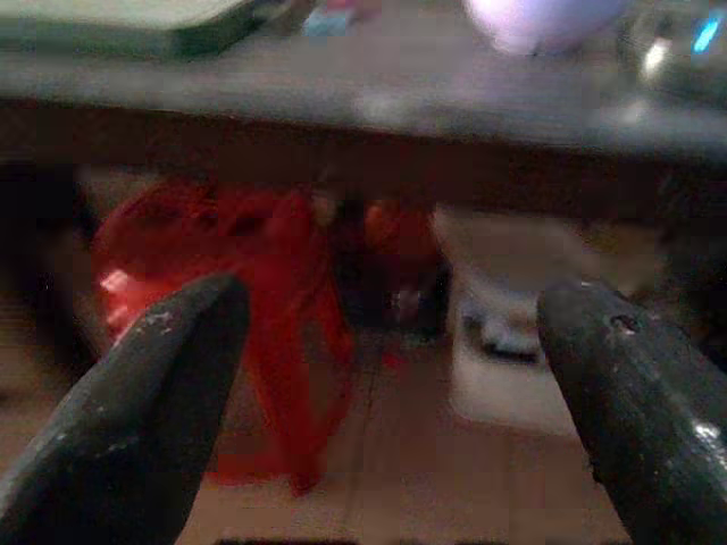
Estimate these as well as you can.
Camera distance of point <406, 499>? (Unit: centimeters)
Roughly 82.4 cm.
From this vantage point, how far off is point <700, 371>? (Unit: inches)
Point <700, 371> sits about 2.5 in away.
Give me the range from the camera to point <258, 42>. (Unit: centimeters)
Close to 36.1 cm.
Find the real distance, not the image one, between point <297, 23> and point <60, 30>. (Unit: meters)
roughly 0.179 m
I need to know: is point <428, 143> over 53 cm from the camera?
no
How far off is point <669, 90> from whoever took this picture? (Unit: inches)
Looks like 11.3 in.
